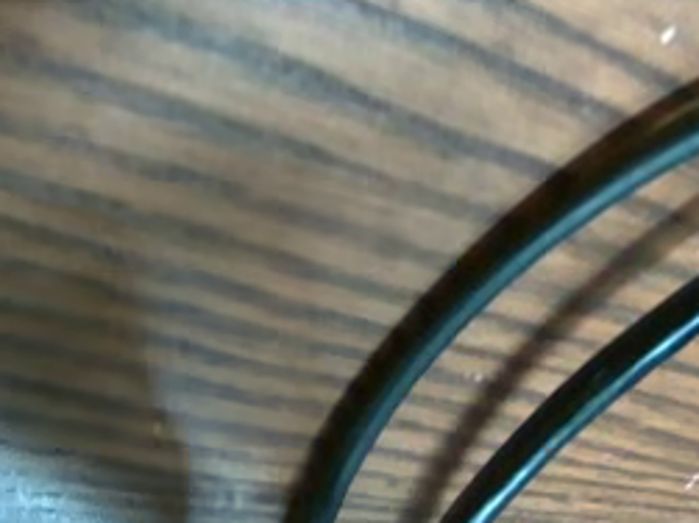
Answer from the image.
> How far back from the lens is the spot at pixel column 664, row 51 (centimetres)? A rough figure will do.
9 centimetres, roughly.
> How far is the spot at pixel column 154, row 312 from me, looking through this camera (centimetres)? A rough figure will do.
That's 8 centimetres.
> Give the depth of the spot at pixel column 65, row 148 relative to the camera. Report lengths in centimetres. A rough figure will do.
7 centimetres.
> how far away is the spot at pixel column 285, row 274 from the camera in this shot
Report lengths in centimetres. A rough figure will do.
Roughly 9 centimetres.
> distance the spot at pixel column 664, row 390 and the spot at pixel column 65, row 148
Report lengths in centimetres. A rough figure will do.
8 centimetres
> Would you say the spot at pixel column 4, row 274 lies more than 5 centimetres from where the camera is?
Yes
